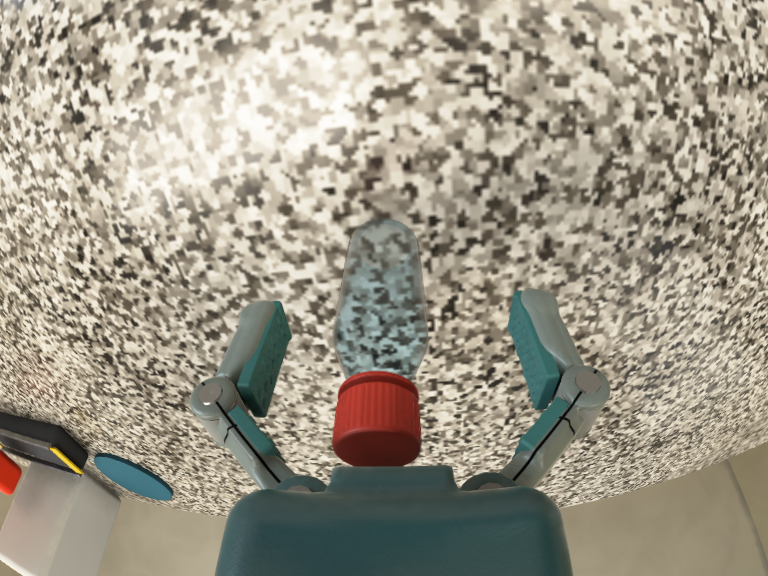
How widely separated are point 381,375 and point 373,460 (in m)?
0.022

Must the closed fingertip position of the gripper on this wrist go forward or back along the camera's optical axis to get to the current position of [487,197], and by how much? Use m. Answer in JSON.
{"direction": "forward", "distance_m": 0.029}

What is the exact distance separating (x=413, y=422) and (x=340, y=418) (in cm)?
1.7

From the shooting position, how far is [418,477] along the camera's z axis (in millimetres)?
60

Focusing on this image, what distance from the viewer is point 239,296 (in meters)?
0.182

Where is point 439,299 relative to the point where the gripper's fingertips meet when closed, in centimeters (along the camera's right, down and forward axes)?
(2.2, -0.2, 6.1)

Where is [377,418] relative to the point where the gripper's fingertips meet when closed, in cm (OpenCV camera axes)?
(-0.6, 2.2, -3.5)

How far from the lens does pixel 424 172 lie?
0.144 meters

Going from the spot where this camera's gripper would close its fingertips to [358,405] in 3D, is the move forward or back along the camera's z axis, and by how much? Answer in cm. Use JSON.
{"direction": "back", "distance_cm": 3.1}

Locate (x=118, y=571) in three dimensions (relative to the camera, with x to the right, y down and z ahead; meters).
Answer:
(-1.938, 2.070, 1.821)

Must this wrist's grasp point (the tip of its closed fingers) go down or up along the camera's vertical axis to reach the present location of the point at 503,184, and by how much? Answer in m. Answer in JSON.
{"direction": "up", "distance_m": 0.049}

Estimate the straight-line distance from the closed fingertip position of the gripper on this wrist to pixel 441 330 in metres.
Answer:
0.078

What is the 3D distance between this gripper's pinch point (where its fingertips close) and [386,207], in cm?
5.2

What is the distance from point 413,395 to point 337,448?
23 mm

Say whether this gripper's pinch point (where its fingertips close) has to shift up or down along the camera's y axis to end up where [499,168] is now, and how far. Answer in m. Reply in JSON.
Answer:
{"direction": "up", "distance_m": 0.054}

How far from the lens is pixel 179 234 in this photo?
0.528 ft

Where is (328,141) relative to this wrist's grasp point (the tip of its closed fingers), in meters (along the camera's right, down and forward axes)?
(-0.025, -0.062, 0.017)

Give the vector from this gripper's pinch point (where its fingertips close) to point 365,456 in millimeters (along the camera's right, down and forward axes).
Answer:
(-9, 34, -30)

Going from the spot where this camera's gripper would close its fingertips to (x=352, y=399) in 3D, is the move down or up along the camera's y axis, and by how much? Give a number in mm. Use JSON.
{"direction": "down", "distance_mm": 19}

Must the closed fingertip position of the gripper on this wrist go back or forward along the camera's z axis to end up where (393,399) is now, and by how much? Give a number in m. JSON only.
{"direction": "back", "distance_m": 0.030}
